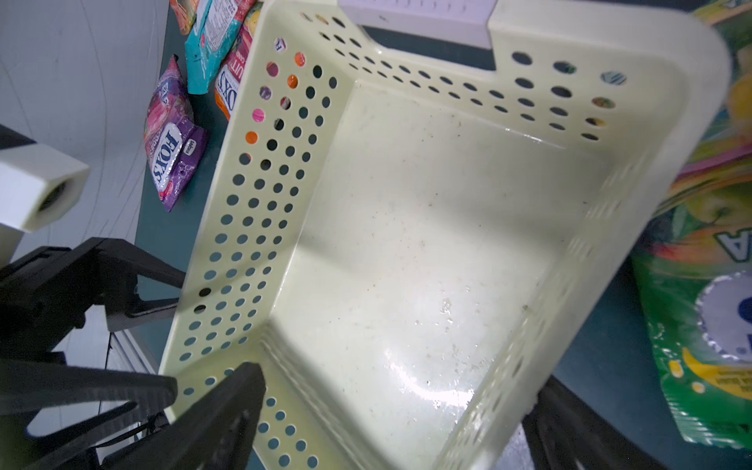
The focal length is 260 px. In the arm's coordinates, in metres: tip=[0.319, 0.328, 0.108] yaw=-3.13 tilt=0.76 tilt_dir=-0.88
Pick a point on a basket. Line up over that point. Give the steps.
Basket: pixel (432, 201)
Going straight down, the gripper lands at: (459, 326)
Error right in the picture ≈ -0.016 m
Error up in the picture ≈ 0.078 m
Picture right, in the arm's axes = (cos(yaw), sin(yaw)) = (cos(-3.13), sin(-3.13)) = (-1.000, -0.012)
Picture up, in the arm's axes = (-sin(yaw), cos(yaw)) = (0.012, -1.000)
Move = error right × picture right + error up × picture up = -0.016 × (-1.000, -0.012) + 0.078 × (0.012, -1.000) = (0.017, -0.078) m
New position = tip + move = (0.319, 0.328) + (0.017, -0.078) = (0.336, 0.250) m
Distance to move = √(0.017² + (-0.078)²) = 0.080 m
Lined up before moving (within 0.02 m)? 0.080 ≥ 0.02, so no
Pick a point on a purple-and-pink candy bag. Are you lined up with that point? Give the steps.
Purple-and-pink candy bag: pixel (173, 138)
Going straight down, the gripper lands at: (459, 326)
Error right in the picture ≈ -0.361 m
Error up in the picture ≈ 0.187 m
Picture right, in the arm's axes = (cos(yaw), sin(yaw)) = (cos(-3.13), sin(-3.13)) = (-1.000, -0.012)
Picture up, in the arm's axes = (-sin(yaw), cos(yaw)) = (0.012, -1.000)
Move = error right × picture right + error up × picture up = -0.361 × (-1.000, -0.012) + 0.187 × (0.012, -1.000) = (0.363, -0.183) m
New position = tip + move = (0.319, 0.328) + (0.363, -0.183) = (0.682, 0.145) m
Distance to move = √(0.363² + (-0.183)²) = 0.407 m
Lined up (within 0.02 m)? 0.407 ≥ 0.02, so no
